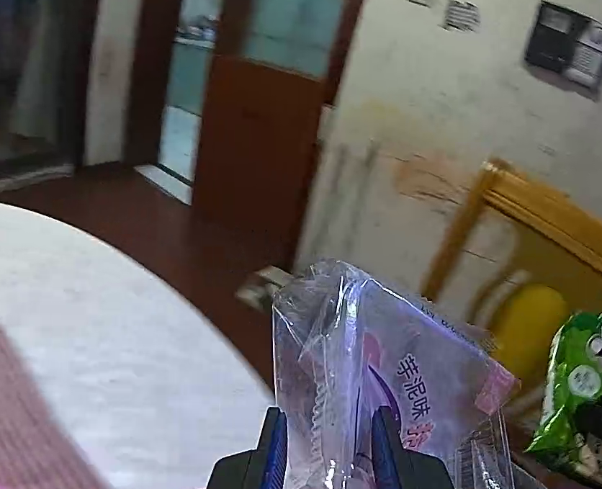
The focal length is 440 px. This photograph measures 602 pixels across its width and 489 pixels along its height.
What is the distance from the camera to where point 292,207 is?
1.967 metres

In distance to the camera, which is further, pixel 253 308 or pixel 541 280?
pixel 253 308

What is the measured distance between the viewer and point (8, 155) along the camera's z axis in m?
2.420

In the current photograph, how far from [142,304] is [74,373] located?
0.413 feet

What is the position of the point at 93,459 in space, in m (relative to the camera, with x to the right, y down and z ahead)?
(-0.164, 0.160, 0.288)

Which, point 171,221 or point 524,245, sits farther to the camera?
point 171,221

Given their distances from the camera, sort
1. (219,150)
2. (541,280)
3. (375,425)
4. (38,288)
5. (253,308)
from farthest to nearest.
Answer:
(219,150)
(253,308)
(541,280)
(38,288)
(375,425)

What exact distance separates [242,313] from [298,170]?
64.9 centimetres

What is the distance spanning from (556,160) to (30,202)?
2.557 metres

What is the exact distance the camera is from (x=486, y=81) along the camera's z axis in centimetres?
129.3

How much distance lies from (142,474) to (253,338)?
136.3 centimetres

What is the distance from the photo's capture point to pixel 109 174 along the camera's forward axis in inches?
107.87

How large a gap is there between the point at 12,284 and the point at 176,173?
259.8 cm

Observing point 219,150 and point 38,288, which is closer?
point 38,288

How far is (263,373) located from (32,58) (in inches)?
94.65

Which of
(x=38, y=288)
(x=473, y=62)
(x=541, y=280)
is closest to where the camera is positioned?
(x=38, y=288)

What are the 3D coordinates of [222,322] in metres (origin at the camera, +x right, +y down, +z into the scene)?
(-0.305, 0.300, 1.691)

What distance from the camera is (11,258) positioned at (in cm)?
49.2

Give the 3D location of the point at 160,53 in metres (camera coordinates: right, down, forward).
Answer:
(-0.924, -1.280, 2.647)

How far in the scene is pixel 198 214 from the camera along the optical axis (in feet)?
8.011

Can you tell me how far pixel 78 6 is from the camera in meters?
2.177

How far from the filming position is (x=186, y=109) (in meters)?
2.999

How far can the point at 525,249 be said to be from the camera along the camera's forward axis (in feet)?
2.057
